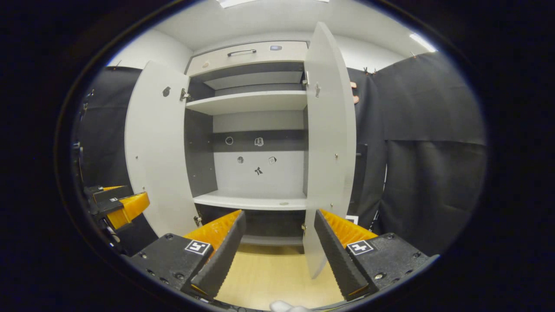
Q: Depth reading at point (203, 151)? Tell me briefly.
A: Approximately 64.9 centimetres.
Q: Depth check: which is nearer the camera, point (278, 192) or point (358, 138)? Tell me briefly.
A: point (278, 192)
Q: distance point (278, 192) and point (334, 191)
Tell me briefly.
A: Just about 58.1 centimetres.
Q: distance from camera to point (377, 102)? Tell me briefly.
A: It's 85.8 centimetres away.
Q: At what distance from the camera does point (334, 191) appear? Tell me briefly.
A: That's 22.2 centimetres.
